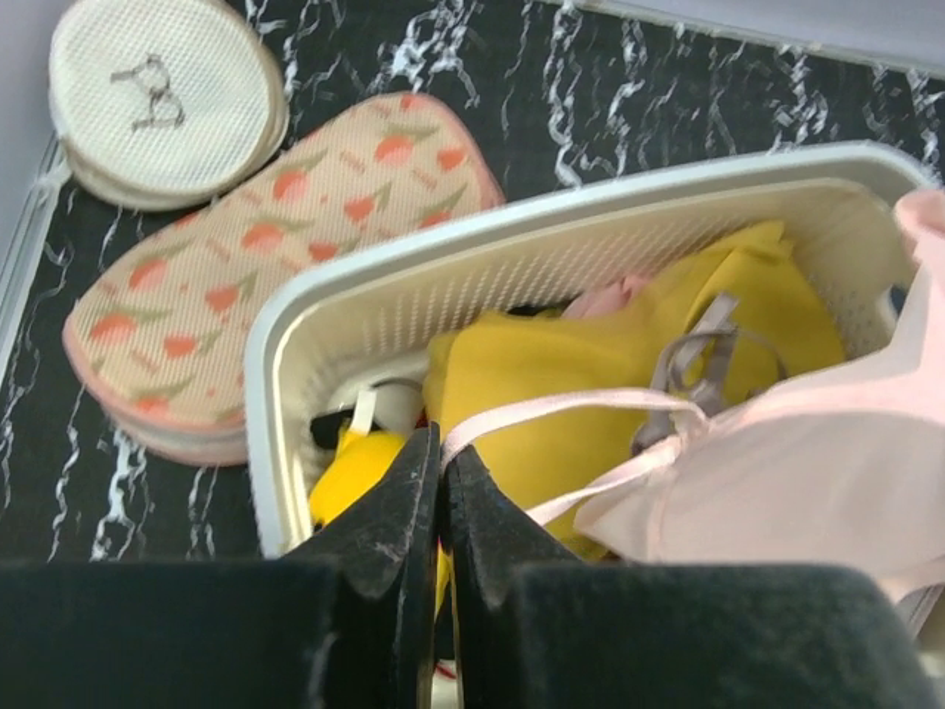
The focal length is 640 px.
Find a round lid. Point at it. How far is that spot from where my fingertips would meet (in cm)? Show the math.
Where the fingertips would meet: pixel (443, 441), depth ≈ 14.9 cm
Round lid: pixel (166, 77), depth ≈ 47.3 cm
Forward = object depth − fingertip depth = 47.3 − 14.9 = 32.4 cm
Right of the fingertips ≈ -21.2 cm
Down from the fingertips ≈ -23.0 cm
Total distance = √(forward² + right² + down²) = √(32.4² + (-21.2)² + (-23.0)²) = 45.0 cm
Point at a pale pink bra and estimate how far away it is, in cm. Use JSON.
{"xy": [895, 468], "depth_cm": 24.6}
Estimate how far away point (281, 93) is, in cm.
49.2
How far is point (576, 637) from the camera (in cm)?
3.1
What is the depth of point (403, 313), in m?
0.364
